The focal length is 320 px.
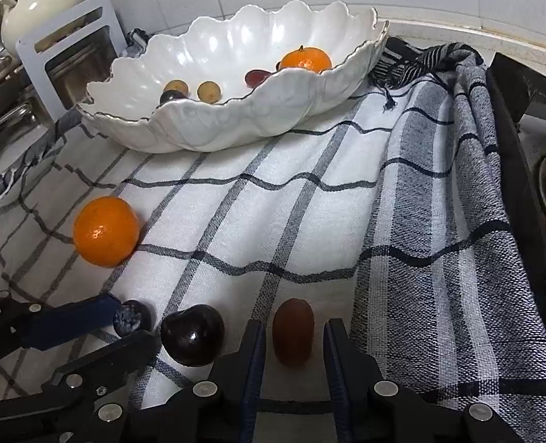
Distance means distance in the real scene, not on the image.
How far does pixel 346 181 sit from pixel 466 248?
9.2 cm

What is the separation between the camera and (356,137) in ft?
0.723

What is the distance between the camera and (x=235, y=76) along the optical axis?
1.067ft

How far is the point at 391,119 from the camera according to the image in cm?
23.0

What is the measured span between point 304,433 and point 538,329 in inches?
3.72

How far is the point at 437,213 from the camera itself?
151mm

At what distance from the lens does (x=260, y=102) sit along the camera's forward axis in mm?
170

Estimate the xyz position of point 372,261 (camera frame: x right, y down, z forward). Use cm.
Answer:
(4.3, 1.7, 13.3)

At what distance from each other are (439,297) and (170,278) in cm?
13.7

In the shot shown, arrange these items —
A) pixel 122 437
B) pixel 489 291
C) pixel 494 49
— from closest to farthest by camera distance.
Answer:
1. pixel 122 437
2. pixel 489 291
3. pixel 494 49

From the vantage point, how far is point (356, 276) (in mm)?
142

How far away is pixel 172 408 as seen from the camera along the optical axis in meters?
0.067

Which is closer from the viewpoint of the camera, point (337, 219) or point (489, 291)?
point (489, 291)

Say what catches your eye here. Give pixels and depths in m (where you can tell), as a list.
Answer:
- cream pot (41, 3)
- metal rack (72, 52): 0.359 m
- red grape (293, 337): 0.123 m

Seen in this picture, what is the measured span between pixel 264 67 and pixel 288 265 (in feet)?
0.856

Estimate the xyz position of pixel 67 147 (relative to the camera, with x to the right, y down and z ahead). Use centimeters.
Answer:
(-25.4, -9.5, 32.7)

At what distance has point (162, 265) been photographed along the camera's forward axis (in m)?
0.177
